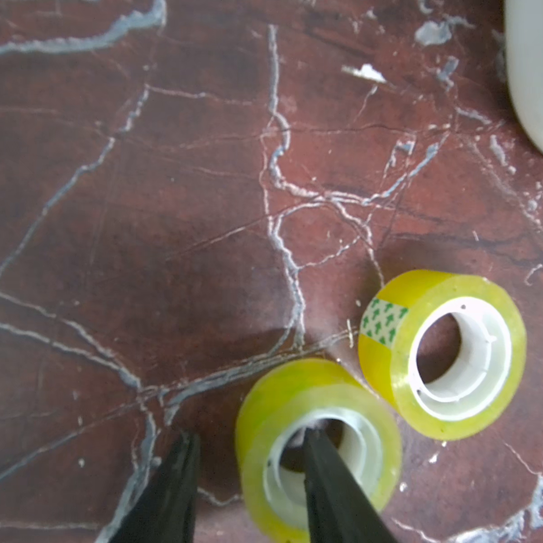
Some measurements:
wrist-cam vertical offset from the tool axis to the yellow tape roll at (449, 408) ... Up: 0.9 centimetres
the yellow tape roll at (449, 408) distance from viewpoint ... 9.5 centimetres
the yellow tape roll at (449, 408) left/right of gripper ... Right
